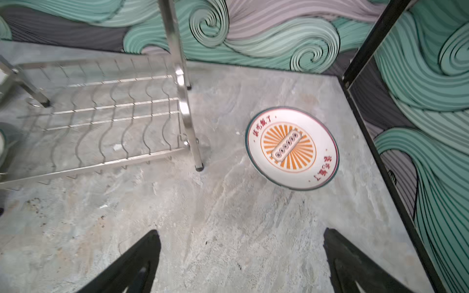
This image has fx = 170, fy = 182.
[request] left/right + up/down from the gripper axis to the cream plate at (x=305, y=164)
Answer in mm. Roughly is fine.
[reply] right by 137 millimetres, down by 102 millimetres
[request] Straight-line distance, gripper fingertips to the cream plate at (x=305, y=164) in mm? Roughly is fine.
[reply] 284 millimetres
